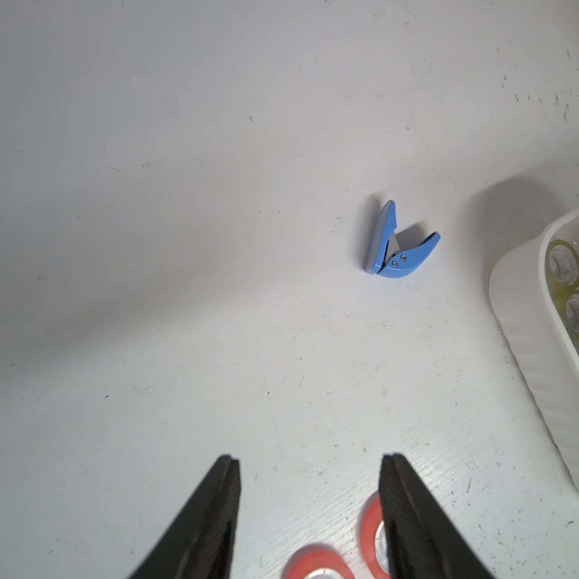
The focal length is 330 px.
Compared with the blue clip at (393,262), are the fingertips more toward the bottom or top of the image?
Bottom.
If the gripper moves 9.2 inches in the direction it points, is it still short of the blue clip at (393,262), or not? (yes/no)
No.
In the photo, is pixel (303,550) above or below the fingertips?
Below.
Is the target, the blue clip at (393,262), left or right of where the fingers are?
right
